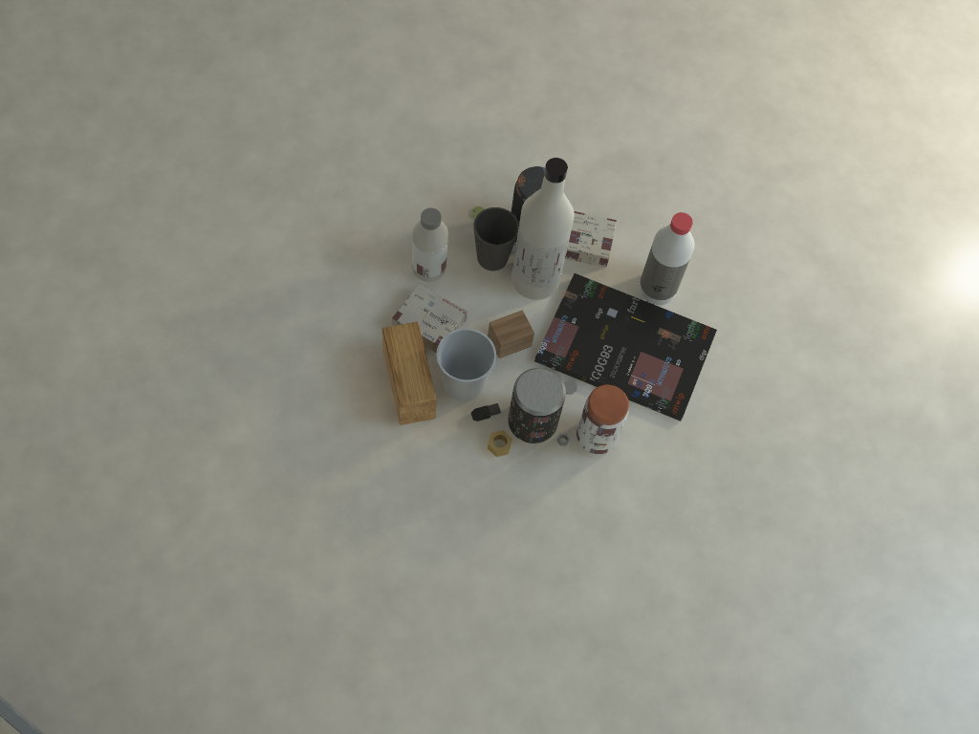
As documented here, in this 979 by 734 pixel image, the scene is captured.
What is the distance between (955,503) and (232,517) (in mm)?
1046

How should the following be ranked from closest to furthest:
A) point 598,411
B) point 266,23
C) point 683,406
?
1. point 598,411
2. point 683,406
3. point 266,23

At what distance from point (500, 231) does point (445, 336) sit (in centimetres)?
23.8

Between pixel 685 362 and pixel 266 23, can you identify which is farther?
pixel 266 23

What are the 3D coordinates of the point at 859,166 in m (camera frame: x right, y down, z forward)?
(0.619, -0.335, 2.078)

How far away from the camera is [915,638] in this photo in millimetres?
1729

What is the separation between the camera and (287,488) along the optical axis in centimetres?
176.9

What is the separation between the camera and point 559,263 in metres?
1.85

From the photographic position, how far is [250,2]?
2.15m

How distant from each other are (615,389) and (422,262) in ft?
1.20

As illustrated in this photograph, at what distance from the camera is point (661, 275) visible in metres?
1.86

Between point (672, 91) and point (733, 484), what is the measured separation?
71.4 centimetres

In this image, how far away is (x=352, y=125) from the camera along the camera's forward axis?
2052mm

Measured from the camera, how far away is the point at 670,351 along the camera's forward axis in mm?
1887

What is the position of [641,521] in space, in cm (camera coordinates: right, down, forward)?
(21.7, 22.1, 178.0)

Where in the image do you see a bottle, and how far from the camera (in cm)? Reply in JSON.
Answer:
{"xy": [543, 235], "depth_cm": 176.2}

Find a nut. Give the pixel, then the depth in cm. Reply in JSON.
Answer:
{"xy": [498, 450], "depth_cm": 179.6}

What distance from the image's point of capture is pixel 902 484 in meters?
1.83

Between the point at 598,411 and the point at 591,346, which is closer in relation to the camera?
the point at 598,411
